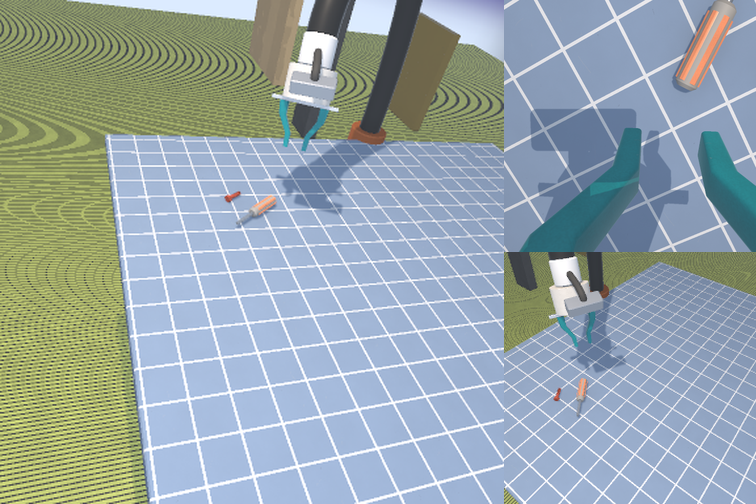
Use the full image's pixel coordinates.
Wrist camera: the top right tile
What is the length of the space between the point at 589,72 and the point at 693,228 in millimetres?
171

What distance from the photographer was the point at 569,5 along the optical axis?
219 mm

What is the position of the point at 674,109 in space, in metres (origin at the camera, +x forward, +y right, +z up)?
(0.227, 0.038, 0.014)

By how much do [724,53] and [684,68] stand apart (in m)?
0.039

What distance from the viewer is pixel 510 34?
0.230 metres

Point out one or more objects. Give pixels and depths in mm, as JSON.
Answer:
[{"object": "screwdriver", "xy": [706, 44], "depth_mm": 195}]

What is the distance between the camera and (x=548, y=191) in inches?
10.15

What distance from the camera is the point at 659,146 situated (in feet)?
0.773

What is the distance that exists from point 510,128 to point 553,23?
0.328 feet

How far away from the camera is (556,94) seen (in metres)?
0.236

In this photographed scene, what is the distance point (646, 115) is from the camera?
231 millimetres

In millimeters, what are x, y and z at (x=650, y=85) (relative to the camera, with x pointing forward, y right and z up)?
(225, 17, 34)

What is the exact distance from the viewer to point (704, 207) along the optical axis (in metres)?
0.243

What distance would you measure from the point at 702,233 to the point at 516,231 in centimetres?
18.1

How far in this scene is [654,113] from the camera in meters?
0.230
